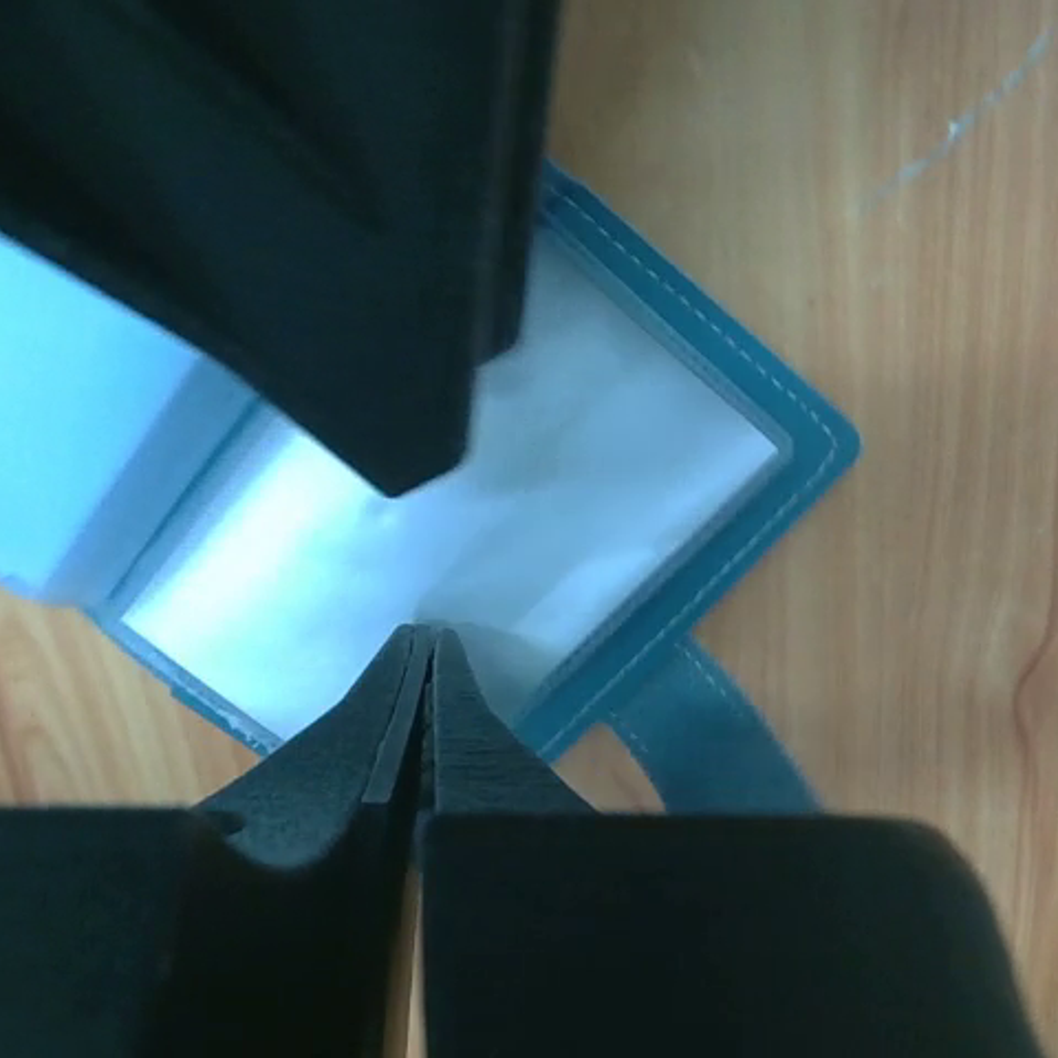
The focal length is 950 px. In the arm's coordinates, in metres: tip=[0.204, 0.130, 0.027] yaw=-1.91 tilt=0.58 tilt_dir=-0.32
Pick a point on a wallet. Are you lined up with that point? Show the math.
Wallet: pixel (20, 408)
Spot straight below the gripper: (429, 621)
Offset right in the picture ~ -0.056 m
Offset up in the picture ~ 0.039 m
Picture right, in the arm's axes = (cos(yaw), sin(yaw)) = (cos(-1.91), sin(-1.91)) = (-0.333, -0.943)
Picture up, in the arm's axes = (-sin(yaw), cos(yaw)) = (0.943, -0.333)
Move = offset right * picture right + offset up * picture up = -0.056 * (-0.333, -0.943) + 0.039 * (0.943, -0.333) = (0.055, 0.040) m
Target = tip + move = (0.204, 0.130) + (0.055, 0.040) = (0.259, 0.170) m
Length of the move = sqrt(0.055**2 + 0.040**2) = 0.068 m
Lined up (within 0.02 m)? 0.068 >= 0.02, so no
